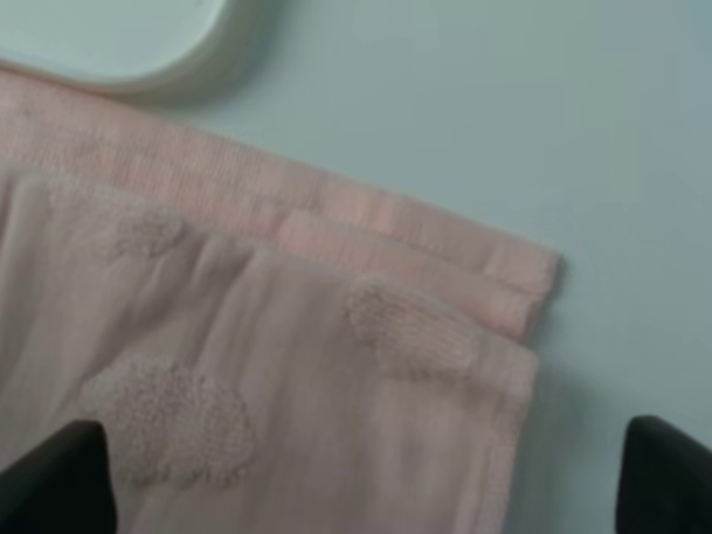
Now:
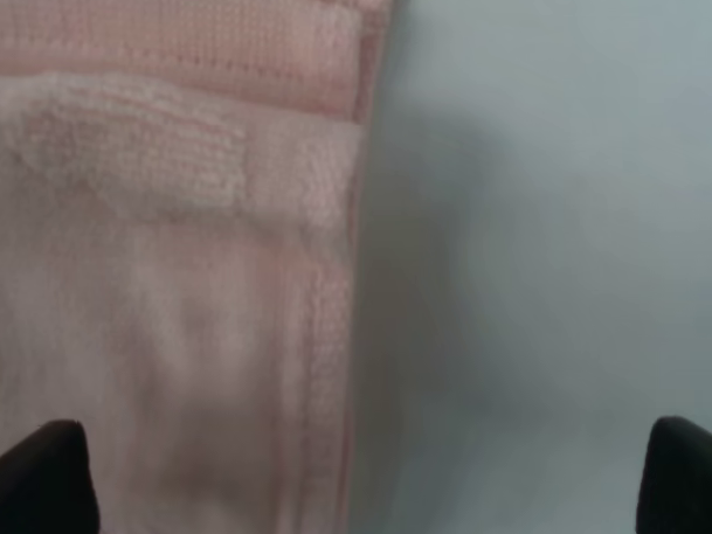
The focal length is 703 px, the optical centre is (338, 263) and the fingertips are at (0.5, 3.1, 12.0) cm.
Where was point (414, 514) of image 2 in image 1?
out of view
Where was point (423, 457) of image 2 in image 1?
out of view
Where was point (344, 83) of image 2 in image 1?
[515, 334]
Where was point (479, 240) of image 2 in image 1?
[585, 461]
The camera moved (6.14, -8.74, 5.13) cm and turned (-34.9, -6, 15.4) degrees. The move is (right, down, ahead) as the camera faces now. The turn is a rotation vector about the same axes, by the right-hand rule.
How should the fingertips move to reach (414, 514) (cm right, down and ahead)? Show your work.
Match in image 1: out of view, so can't triangulate
Depth ~ 15.8 cm
Right of the camera = (x - centre x) * depth / focal length = (414 - 338) * 15.8 / 703 = 1.7 cm
Down from the camera = (y - centre y) * depth / focal length = (514 - 263) * 15.8 / 703 = 5.6 cm
From the fingertips = (right, down, depth) - fingertips = (1.7, 5.6, 15.8) - (0.5, 3.1, 12.0) = (1.2, 2.5, 3.8) cm
Between the fingers? no
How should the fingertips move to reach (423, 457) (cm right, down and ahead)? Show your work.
Match in image 1: out of view, so can't triangulate
Depth ~ 15.3 cm
Right of the camera = (x - centre x) * depth / focal length = (423 - 338) * 15.3 / 703 = 1.8 cm
Down from the camera = (y - centre y) * depth / focal length = (457 - 263) * 15.3 / 703 = 4.2 cm
From the fingertips = (right, down, depth) - fingertips = (1.8, 4.2, 15.3) - (0.5, 3.1, 12.0) = (1.3, 1.1, 3.3) cm
Between the fingers? no
